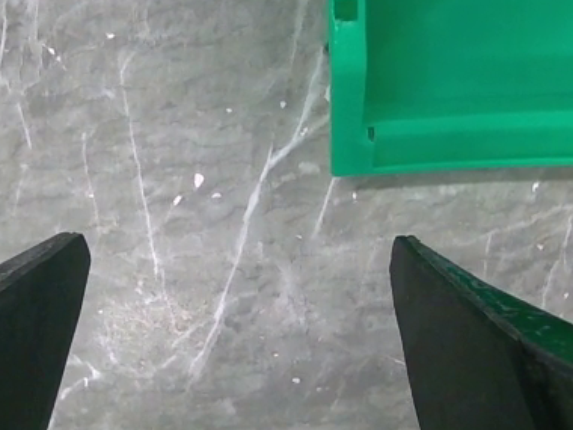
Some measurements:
Prompt: Tell me if the gripper is on the right or left side of the green bin at (489, 8) as shown in the photo.
Response: left

Prompt: fingertips past the green bin at (489, 8) after moving the gripper 0.05 meters forward? Return a boolean.
Response: false

